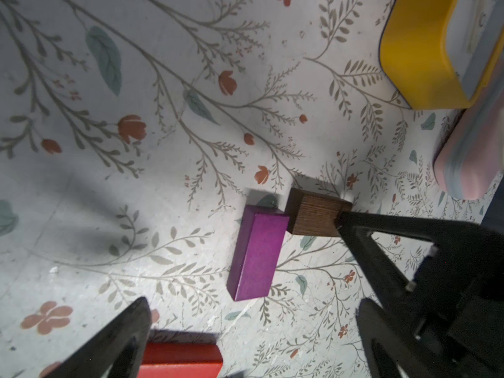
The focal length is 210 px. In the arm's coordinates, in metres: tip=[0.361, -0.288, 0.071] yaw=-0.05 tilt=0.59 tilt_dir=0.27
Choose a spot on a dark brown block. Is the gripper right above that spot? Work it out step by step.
Dark brown block: pixel (313, 209)
Where the gripper would land: (212, 251)
Error right in the image ≈ 0.071 m
Error up in the image ≈ 0.019 m
Image right, in the arm's axes = (cos(yaw), sin(yaw)) = (cos(-0.05), sin(-0.05)) = (0.999, -0.050)
Image up, in the arm's axes = (-sin(yaw), cos(yaw)) = (0.050, 0.999)
Move = error right × image right + error up × image up = 0.071 × (0.999, -0.050) + 0.019 × (0.050, 0.999) = (0.072, 0.015) m
New position = tip + move = (0.361, -0.288) + (0.072, 0.015) = (0.433, -0.273) m
Distance to move = √(0.072² + 0.015²) = 0.074 m
Lined up (within 0.02 m)? 0.074 ≥ 0.02, so no
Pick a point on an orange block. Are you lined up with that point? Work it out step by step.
Orange block: pixel (168, 360)
Where the gripper would land: (212, 251)
Error right in the image ≈ -0.036 m
Error up in the image ≈ -0.051 m
Image right, in the arm's axes = (cos(yaw), sin(yaw)) = (cos(-0.05), sin(-0.05)) = (0.999, -0.050)
Image up, in the arm's axes = (-sin(yaw), cos(yaw)) = (0.050, 0.999)
Move = error right × image right + error up × image up = -0.036 × (0.999, -0.050) + (-0.051) × (0.050, 0.999) = (-0.039, -0.049) m
New position = tip + move = (0.361, -0.288) + (-0.039, -0.049) = (0.322, -0.337) m
Distance to move = √((-0.039)² + (-0.049)²) = 0.063 m
Lined up (within 0.02 m)? 0.063 ≥ 0.02, so no
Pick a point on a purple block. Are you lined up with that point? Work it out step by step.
Purple block: pixel (265, 222)
Where the gripper would land: (212, 251)
Error right in the image ≈ 0.030 m
Error up in the image ≈ 0.019 m
Image right, in the arm's axes = (cos(yaw), sin(yaw)) = (cos(-0.05), sin(-0.05)) = (0.999, -0.050)
Image up, in the arm's axes = (-sin(yaw), cos(yaw)) = (0.050, 0.999)
Move = error right × image right + error up × image up = 0.030 × (0.999, -0.050) + 0.019 × (0.050, 0.999) = (0.031, 0.017) m
New position = tip + move = (0.361, -0.288) + (0.031, 0.017) = (0.392, -0.271) m
Distance to move = √(0.031² + 0.017²) = 0.035 m
Lined up (within 0.02 m)? 0.035 ≥ 0.02, so no
